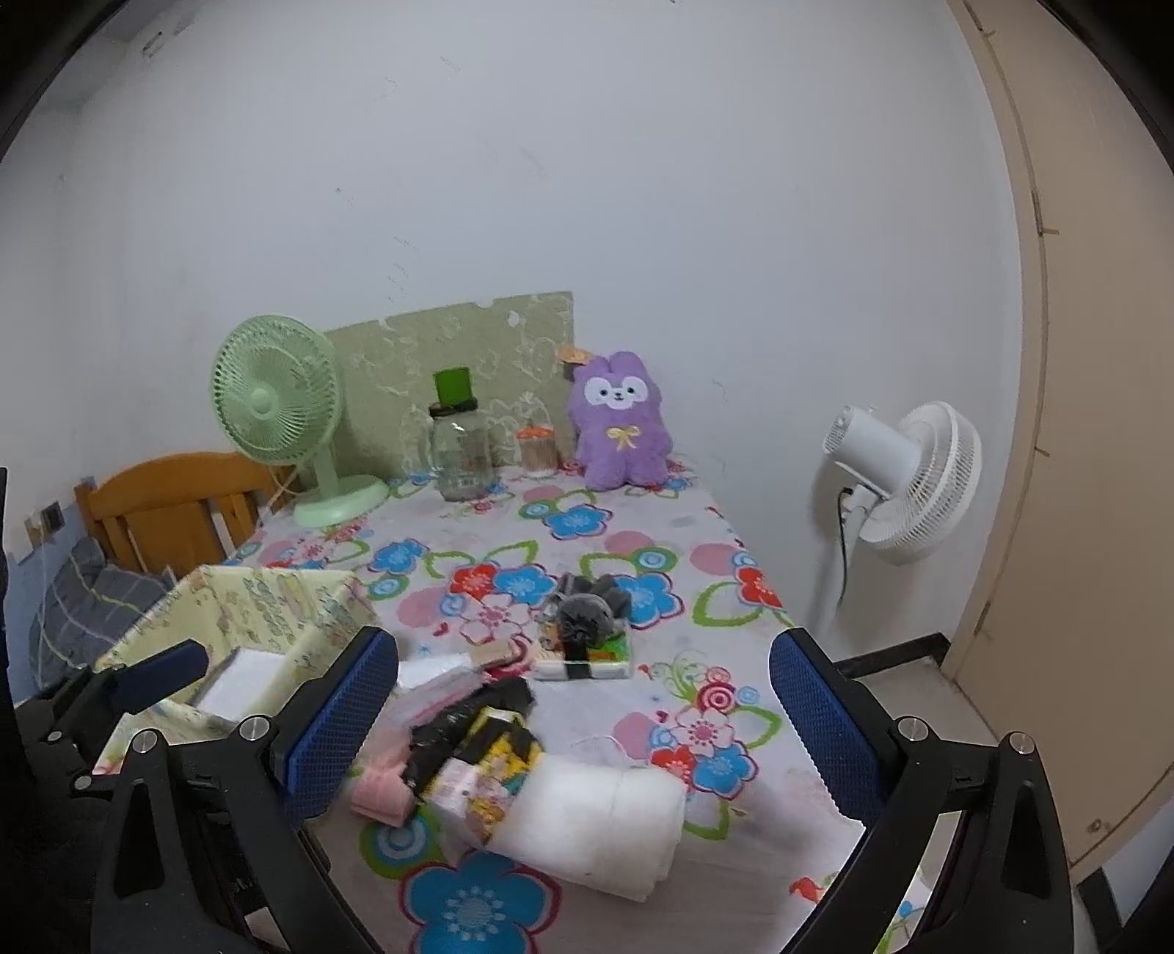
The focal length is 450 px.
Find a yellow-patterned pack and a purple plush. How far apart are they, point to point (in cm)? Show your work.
Yellow-patterned pack: pixel (485, 778), depth: about 19.3 cm
Purple plush: pixel (621, 423), depth: about 61.8 cm
Difference in the image plane: about 26.8 cm
Depth difference = 61.8 - 19.3 = 42.5 cm
Distance = sqrt(difference in the image plane^2 + depth difference^2) = sqrt(26.8^2 + 42.5^2) = 50.2 cm
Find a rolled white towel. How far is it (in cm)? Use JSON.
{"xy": [602, 823], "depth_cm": 18.4}
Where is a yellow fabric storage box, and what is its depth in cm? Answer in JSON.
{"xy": [294, 595], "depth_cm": 29.3}
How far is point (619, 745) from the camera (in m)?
0.25
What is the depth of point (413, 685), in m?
0.29
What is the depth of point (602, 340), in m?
0.69
